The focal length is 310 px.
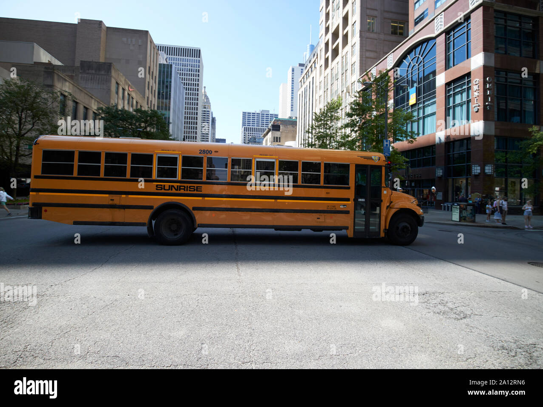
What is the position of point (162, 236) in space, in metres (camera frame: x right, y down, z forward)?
(-3.32, 1.01, 9.37)

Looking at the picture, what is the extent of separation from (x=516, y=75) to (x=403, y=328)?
35861 millimetres

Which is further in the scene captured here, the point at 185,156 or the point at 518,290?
the point at 185,156

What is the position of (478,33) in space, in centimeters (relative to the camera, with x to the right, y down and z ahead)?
(1880, -1540, 2815)

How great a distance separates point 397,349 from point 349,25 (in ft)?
210

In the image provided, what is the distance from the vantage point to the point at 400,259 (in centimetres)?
831

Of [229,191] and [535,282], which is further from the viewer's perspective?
[229,191]

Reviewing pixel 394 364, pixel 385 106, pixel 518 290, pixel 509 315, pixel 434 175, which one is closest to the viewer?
pixel 394 364

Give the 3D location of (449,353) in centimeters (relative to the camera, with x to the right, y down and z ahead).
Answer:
(190, 160, 332)

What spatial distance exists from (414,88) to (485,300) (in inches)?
1564

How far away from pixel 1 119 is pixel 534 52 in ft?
156

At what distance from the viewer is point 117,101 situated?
54.7 meters

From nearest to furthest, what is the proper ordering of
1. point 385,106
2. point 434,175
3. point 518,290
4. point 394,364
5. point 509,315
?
point 394,364 → point 509,315 → point 518,290 → point 385,106 → point 434,175

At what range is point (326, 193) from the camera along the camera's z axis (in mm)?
10152

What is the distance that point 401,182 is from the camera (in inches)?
1509

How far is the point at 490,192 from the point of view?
27.8m

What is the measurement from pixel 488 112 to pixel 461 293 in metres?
29.5

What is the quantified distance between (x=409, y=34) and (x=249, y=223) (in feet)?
156

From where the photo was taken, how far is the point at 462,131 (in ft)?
98.5

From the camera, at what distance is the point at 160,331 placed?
3654 mm

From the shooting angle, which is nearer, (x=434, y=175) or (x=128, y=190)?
(x=128, y=190)

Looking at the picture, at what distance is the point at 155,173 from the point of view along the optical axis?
958 cm

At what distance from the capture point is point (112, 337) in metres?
3.43
